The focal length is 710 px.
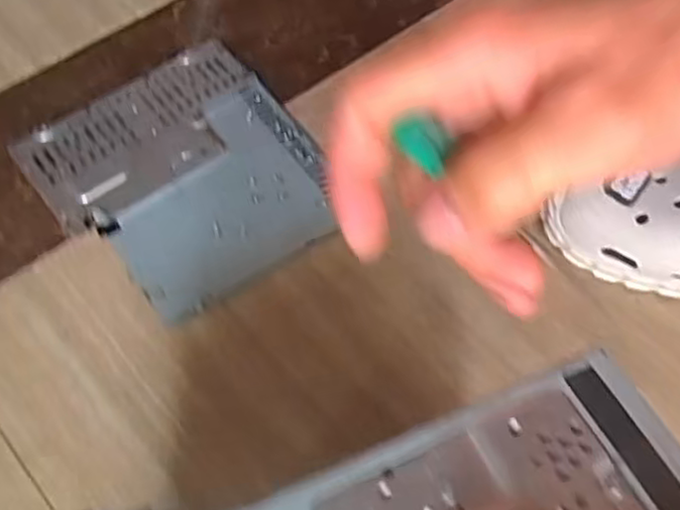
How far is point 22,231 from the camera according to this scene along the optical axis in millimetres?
459

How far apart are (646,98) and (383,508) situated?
0.440 feet

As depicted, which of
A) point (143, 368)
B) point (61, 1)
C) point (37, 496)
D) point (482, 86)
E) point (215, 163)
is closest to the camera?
point (482, 86)

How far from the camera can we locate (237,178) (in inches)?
19.24

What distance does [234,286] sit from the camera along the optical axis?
0.45m

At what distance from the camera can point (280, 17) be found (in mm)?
574

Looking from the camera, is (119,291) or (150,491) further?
(119,291)

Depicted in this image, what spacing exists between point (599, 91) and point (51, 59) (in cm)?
46.8

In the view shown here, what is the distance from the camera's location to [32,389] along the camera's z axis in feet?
1.36

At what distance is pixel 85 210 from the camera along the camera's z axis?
46.8 centimetres

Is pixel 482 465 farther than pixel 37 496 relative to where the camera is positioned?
No

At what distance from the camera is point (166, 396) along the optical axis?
41.4cm

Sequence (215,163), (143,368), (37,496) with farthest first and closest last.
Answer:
(215,163)
(143,368)
(37,496)

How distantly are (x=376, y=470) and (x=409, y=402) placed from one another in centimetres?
20.5

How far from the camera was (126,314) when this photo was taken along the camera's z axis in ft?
1.44

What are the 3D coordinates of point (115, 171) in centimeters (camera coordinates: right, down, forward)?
(-15.4, -5.7, 48.5)

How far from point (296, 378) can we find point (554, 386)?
21.4cm

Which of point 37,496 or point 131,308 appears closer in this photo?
point 37,496

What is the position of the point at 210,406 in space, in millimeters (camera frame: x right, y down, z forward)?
(-75, 88, 412)

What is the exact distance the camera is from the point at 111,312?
438 millimetres

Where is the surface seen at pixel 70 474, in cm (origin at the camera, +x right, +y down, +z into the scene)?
(-14.8, 12.1, 38.9)

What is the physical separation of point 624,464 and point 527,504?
0.04 metres
